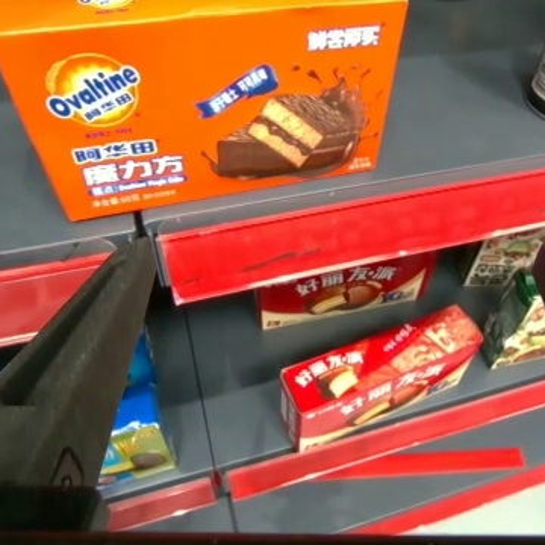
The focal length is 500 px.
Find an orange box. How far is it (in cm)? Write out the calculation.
Location: (194, 105)
Edges: (17, 111), (386, 111)
Apparent span = 386 − 17 = 369 px
Actual span ≈ 18.1 cm
Distance = focal length × actual span ÷ apparent span = 500 × 18.1 ÷ 369 = 24.5 cm
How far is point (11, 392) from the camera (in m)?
0.077
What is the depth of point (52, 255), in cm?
26.1
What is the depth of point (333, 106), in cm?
26.2
